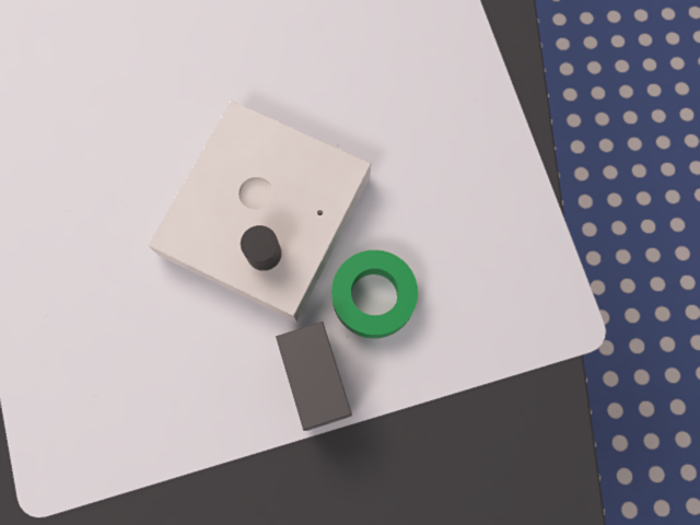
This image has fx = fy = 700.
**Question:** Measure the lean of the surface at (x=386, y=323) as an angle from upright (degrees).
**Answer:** 90

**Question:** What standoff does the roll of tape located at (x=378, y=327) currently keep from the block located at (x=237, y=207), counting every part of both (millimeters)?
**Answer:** 11

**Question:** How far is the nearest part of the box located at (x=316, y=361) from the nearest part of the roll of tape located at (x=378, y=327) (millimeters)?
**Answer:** 12

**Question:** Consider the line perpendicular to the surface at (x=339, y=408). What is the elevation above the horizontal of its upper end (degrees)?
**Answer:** 90

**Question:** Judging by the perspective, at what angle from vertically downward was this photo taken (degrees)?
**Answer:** 14

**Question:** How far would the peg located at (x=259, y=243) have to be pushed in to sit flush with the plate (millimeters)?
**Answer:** 26

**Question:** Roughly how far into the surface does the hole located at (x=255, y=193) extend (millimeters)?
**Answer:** 5

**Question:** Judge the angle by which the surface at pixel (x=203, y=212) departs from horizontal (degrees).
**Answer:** 0

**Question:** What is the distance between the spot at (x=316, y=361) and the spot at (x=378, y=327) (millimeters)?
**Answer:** 53

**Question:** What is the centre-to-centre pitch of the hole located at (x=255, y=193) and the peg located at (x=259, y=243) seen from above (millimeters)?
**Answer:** 43

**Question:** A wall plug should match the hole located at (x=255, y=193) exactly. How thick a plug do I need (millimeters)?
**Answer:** 23

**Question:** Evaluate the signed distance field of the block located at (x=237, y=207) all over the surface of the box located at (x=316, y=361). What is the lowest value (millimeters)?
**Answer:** 12

